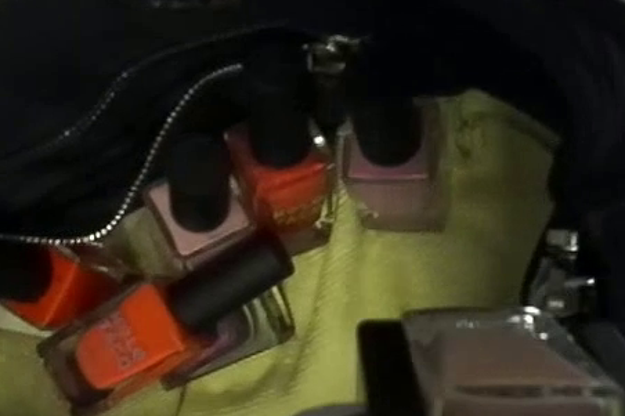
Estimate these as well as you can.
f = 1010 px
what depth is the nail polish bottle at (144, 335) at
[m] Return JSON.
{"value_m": 0.289}
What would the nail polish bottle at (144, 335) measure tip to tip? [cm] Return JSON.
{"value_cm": 7.7}
